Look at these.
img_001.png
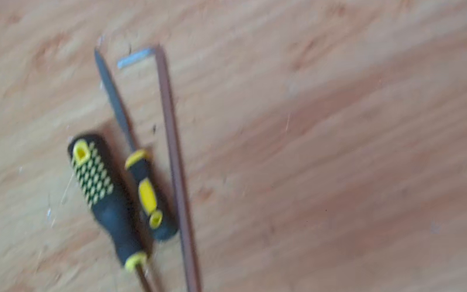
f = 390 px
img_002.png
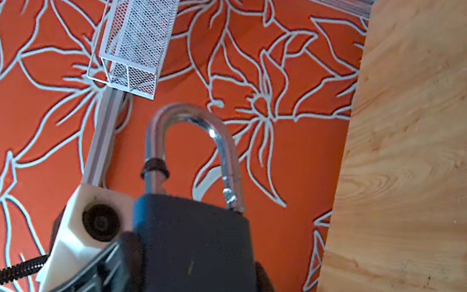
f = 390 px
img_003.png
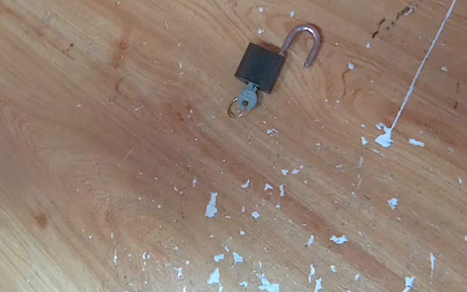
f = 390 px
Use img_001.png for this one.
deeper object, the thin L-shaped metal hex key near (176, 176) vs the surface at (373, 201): The thin L-shaped metal hex key near (176, 176).
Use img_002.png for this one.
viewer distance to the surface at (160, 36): 67.4 cm.
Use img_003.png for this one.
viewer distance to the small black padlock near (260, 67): 32.1 cm.
